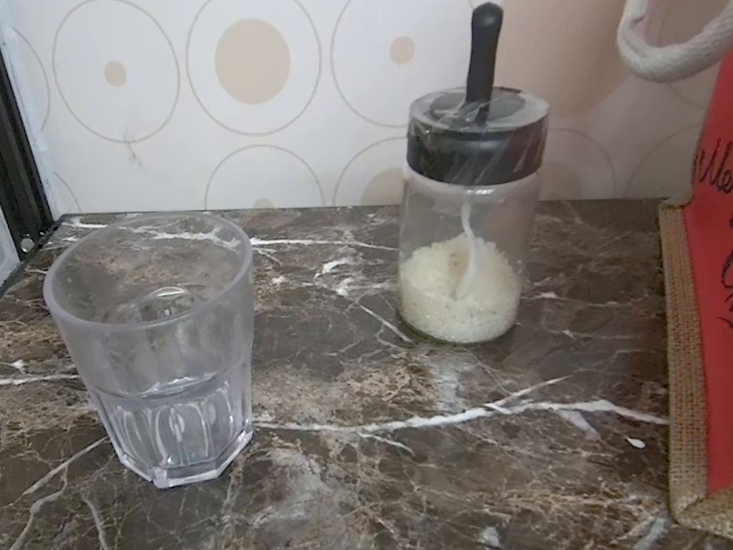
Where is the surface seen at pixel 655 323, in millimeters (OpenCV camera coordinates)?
(147, 25, 348)

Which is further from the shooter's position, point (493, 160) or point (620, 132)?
point (620, 132)

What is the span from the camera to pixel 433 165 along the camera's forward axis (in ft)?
0.936

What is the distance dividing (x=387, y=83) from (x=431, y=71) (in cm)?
3.2

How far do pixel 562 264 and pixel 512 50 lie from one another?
160 millimetres

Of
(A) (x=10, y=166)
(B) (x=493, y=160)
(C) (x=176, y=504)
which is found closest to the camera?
(C) (x=176, y=504)

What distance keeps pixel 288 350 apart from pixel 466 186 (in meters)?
0.121

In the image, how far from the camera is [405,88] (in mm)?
467

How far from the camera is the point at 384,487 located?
25.1 centimetres

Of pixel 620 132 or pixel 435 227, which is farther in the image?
pixel 620 132

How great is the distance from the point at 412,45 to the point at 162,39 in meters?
0.187

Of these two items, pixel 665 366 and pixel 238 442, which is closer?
pixel 238 442

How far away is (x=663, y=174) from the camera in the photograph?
1.665 ft

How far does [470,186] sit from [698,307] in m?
0.149

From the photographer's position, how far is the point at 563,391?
303 mm

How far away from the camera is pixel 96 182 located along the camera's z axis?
48.8cm

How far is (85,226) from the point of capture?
43.8cm

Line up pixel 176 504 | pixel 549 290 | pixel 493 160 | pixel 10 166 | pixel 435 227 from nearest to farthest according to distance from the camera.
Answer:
1. pixel 176 504
2. pixel 493 160
3. pixel 435 227
4. pixel 549 290
5. pixel 10 166

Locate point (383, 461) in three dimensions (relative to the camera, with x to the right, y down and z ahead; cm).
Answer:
(0.5, 7.7, 26.3)

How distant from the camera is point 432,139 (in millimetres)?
282

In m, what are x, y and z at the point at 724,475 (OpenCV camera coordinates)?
(0.128, 0.070, 0.246)

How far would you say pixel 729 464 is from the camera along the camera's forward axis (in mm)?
245

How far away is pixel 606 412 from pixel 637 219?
0.620 feet
